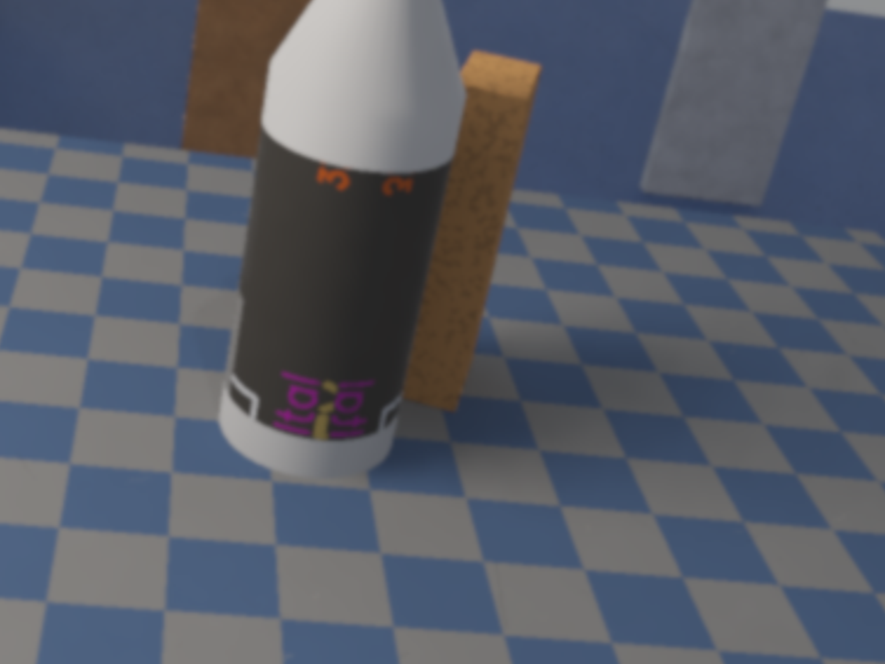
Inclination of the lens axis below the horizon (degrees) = 28
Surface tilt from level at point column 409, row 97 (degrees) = 65
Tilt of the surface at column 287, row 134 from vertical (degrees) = 0
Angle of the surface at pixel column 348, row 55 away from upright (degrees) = 26
